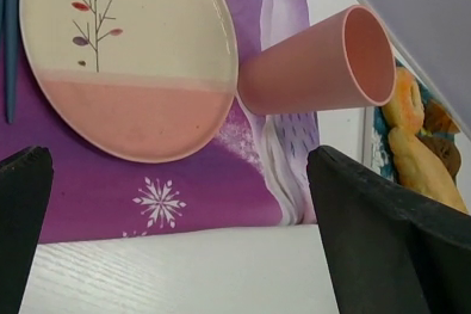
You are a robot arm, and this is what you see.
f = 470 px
0.1 m of clearance, enough for the orange-pink cup? (Y/N)
Answer: Y
what is distance of the bread near (404, 112) to the camera
Reply in plain English.
Answer: The distance between the lens and the bread near (404, 112) is 0.628 m.
Find the depth of the orange-pink cup. Reply in plain English.
Answer: The orange-pink cup sits 0.365 m from the camera.
If you measured the orange-pink cup with a tape, what would you get along its longest side? Reply in plain English.
Answer: A ruler laid along the orange-pink cup would read about 0.138 m.
